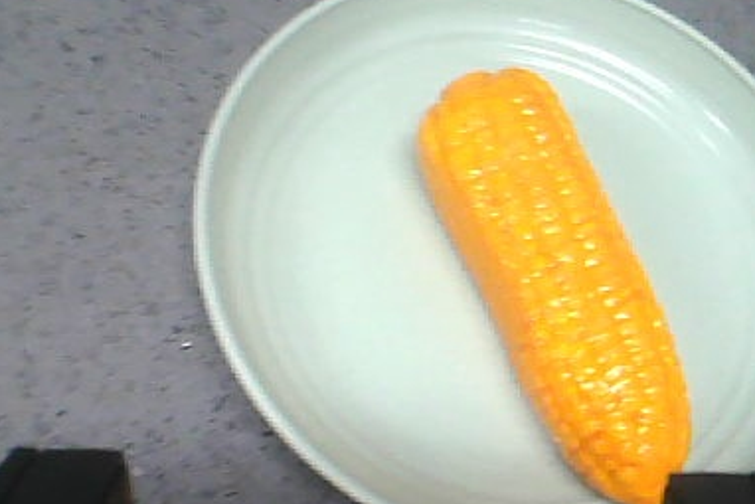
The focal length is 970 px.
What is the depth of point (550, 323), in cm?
25.9
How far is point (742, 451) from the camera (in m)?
0.278
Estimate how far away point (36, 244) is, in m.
0.280
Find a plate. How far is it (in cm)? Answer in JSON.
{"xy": [348, 319], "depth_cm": 28.3}
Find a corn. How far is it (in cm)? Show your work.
Location: (528, 216)
Edges: (496, 323), (635, 257)
Size in the image = sqrt((635 - 496)^2 + (323 - 257)^2) = 154 px
Real size ≈ 4.3 cm
Depth = focal length * real size / size in the image = 970 * 4.3 / 154 = 27.1 cm
